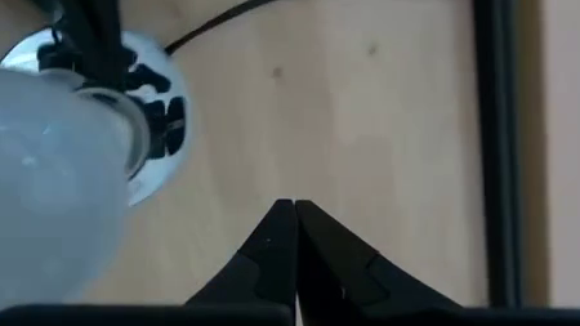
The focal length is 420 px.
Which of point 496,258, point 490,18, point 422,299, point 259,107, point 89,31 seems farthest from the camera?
point 496,258

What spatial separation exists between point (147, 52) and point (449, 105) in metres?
0.224

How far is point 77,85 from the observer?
0.650 feet

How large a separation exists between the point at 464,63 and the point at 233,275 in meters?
0.303

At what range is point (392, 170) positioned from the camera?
31.5 centimetres

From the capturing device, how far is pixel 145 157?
22.6 centimetres

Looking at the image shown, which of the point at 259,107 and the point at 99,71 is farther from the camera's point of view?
the point at 259,107

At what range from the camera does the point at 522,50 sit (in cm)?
33.4

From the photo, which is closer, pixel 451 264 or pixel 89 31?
pixel 89 31

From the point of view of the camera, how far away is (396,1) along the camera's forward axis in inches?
11.27

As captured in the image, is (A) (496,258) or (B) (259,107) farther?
(A) (496,258)

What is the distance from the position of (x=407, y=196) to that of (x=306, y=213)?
244 millimetres

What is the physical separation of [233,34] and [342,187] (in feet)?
0.420

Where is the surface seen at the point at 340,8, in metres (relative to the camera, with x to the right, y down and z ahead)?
(0.032, -0.100, 0.269)

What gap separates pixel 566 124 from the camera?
0.365m

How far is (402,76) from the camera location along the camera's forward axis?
0.301 m

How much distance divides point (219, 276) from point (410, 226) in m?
0.287

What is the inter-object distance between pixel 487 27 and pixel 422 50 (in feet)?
0.187

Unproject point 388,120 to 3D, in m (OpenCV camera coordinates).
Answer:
(0.069, -0.031, 0.305)

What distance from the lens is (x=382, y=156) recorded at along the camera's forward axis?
1.012 feet

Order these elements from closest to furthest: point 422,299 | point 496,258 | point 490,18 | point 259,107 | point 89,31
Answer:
point 422,299 < point 89,31 < point 259,107 < point 490,18 < point 496,258

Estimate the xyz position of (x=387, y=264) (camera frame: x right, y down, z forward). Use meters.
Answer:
(0.016, 0.017, 0.073)

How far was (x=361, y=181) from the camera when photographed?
11.99 inches
